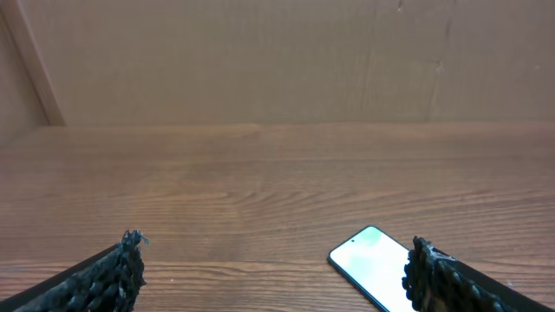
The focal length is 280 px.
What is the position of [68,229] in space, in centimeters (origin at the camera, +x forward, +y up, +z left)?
(34.6, -9.0, 26.0)

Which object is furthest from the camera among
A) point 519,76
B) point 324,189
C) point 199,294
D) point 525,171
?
point 519,76

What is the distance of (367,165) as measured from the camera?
0.460 m

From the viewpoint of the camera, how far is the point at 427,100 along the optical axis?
59.3 cm

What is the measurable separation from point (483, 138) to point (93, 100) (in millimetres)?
799

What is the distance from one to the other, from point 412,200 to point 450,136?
24.4cm

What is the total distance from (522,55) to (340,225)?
0.536 metres

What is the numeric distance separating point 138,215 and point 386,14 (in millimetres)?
533

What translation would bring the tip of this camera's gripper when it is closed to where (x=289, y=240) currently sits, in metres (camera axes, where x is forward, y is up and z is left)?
(0.228, -0.063, -0.013)

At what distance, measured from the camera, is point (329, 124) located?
0.606 meters

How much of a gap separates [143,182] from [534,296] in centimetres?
48.5

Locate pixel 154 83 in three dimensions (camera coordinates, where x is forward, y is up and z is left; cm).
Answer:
(58.3, 15.2, 25.7)

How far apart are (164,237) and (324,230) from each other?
0.624 ft

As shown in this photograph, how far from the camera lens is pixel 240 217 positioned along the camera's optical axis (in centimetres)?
35.9

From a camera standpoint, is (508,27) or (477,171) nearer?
(477,171)

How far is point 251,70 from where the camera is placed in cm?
56.7

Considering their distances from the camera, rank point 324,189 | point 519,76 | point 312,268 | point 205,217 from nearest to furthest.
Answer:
1. point 312,268
2. point 205,217
3. point 324,189
4. point 519,76

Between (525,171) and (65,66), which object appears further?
(65,66)

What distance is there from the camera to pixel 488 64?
55.8 cm

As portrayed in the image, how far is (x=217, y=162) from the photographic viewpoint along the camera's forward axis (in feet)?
1.571

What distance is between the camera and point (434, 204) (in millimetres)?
371

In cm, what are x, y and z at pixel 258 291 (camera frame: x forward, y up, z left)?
(26.8, -12.9, 1.9)

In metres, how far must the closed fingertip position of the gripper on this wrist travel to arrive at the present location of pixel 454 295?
0.052

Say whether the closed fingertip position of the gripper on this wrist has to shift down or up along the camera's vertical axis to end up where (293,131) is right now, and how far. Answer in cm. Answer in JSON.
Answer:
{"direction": "up", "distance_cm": 8.6}

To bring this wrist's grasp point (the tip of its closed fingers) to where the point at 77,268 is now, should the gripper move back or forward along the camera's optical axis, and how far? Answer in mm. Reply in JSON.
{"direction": "back", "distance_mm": 25}

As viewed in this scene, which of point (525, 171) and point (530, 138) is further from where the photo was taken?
point (530, 138)

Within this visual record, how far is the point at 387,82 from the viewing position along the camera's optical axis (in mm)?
576
